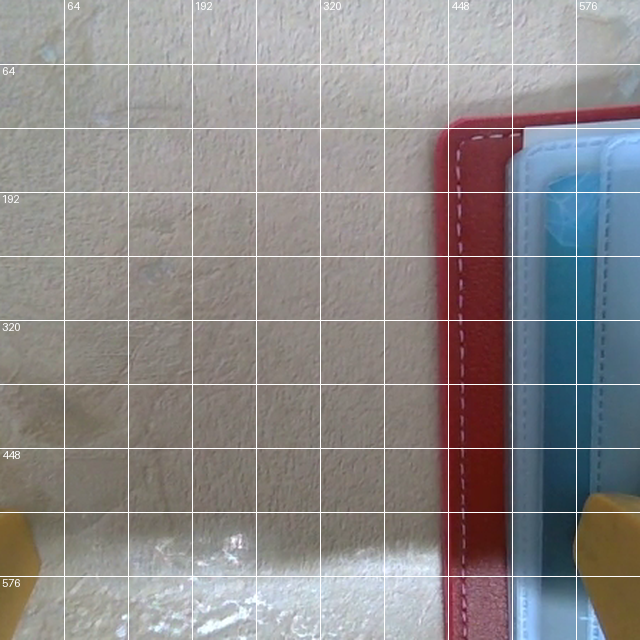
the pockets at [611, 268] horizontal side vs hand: right
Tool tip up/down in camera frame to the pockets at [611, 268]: up
